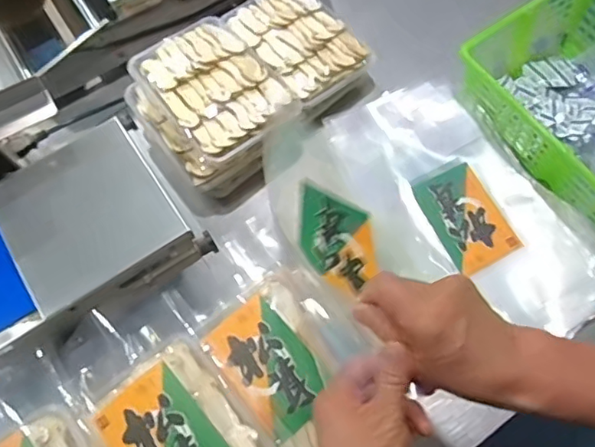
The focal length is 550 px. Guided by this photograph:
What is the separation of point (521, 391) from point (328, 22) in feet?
1.725

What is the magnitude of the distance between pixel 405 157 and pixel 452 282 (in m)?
0.307

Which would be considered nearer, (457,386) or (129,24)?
(457,386)

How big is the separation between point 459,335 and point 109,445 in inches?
12.38

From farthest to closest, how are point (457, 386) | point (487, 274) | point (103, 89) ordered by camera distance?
point (103, 89) > point (487, 274) > point (457, 386)

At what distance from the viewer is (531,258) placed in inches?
22.68

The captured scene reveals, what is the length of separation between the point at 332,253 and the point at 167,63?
346 millimetres

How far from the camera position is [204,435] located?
476mm

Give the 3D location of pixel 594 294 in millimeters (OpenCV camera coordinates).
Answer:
(317, 76, 575)

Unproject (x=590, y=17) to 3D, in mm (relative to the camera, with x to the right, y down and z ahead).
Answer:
(373, -262, 675)

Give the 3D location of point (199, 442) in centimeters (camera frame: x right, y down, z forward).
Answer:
(-8.2, 18.4, 47.5)

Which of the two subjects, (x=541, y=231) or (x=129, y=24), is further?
(x=129, y=24)

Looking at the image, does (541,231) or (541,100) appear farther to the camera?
(541,100)

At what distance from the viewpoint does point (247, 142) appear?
0.621m

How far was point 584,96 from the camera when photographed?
0.668 metres

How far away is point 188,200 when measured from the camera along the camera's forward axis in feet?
2.246

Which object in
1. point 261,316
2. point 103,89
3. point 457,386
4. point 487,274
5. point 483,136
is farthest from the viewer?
point 103,89

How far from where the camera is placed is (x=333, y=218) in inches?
18.90

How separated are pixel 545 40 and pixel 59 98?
0.659 metres

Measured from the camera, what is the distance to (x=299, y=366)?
520mm

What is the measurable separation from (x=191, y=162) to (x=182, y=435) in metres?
0.308

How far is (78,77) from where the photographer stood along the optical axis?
0.779 meters

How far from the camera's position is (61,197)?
55.2 cm
